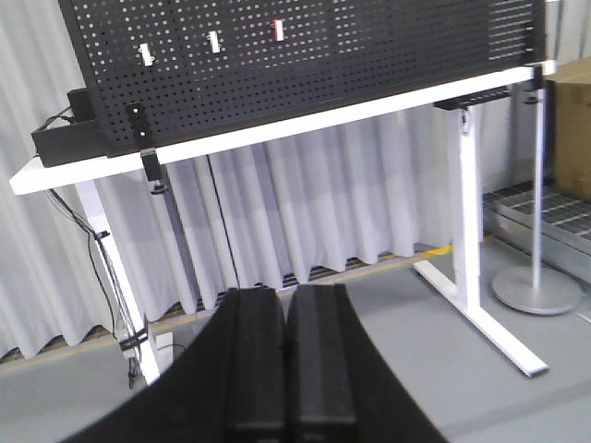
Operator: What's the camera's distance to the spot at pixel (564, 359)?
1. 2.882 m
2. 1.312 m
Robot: 2. 1.312 m
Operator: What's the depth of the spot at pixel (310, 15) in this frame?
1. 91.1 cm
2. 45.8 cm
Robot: 1. 91.1 cm
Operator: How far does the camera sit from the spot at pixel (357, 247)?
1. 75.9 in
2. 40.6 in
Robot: 1. 75.9 in
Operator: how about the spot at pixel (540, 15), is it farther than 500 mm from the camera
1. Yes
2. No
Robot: 1. Yes
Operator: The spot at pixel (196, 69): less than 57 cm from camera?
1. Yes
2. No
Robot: 2. No
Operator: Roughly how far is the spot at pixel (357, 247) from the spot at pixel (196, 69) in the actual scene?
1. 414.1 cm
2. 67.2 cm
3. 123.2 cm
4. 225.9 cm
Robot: 3. 123.2 cm
